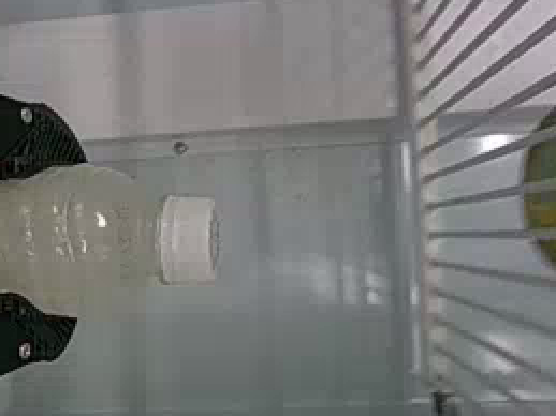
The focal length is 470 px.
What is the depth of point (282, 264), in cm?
32.3
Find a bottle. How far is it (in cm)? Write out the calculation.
Location: (61, 236)
Opposite edges: (23, 181), (34, 303)
Size in the image = √((34 − 23)² + (303 − 181)²) = 122 px
Actual size ≈ 4.0 cm
Distance from the camera = focal length × actual size ÷ size in the image = 470 × 4.0 ÷ 122 = 15.4 cm
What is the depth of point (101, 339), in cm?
33.1
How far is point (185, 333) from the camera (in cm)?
32.7
